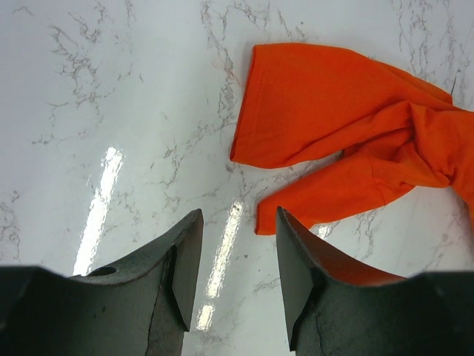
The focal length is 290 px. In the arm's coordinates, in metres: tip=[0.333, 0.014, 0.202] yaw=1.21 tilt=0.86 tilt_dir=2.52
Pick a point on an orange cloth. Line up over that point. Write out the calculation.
Orange cloth: pixel (318, 101)
Spot straight below the gripper: (191, 186)
Offset right in the picture ≈ 0.149 m
Offset up in the picture ≈ 0.099 m
Picture right, in the arm's axes = (cos(yaw), sin(yaw)) = (cos(1.21), sin(1.21)) = (0.353, 0.936)
Picture up, in the arm's axes = (-sin(yaw), cos(yaw)) = (-0.936, 0.353)
Move = offset right × picture right + offset up × picture up = 0.149 × (0.353, 0.936) + 0.099 × (-0.936, 0.353) = (-0.040, 0.174) m
Goal = tip + move = (0.333, 0.014) + (-0.040, 0.174) = (0.293, 0.188) m
Distance to move = √((-0.040)² + 0.174²) = 0.179 m
Lined up before moving (within 0.02 m)? 0.179 ≥ 0.02, so no
